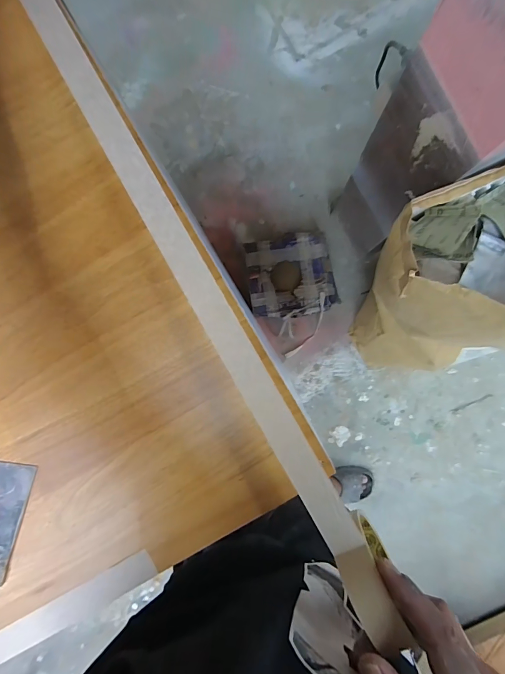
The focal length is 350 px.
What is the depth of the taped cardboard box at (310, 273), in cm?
123.4
